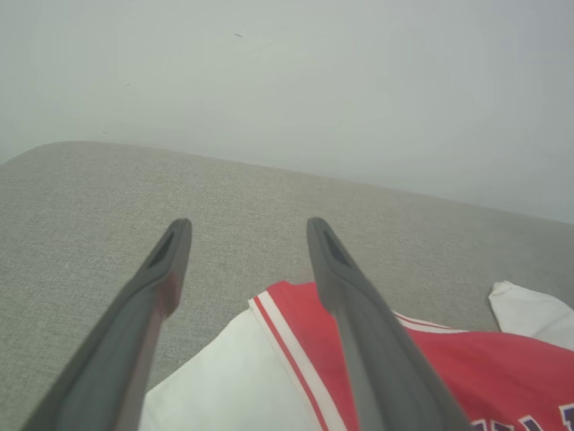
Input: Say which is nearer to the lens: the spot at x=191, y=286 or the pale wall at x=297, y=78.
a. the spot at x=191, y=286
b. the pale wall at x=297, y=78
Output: a
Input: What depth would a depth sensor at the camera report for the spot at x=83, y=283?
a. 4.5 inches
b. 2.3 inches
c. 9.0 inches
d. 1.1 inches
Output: c
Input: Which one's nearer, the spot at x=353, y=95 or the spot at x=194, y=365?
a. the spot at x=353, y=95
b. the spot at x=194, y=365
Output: b
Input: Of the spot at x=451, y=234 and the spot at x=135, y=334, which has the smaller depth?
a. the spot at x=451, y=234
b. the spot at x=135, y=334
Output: b
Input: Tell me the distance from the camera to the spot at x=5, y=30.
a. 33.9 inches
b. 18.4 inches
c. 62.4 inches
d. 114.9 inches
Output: b
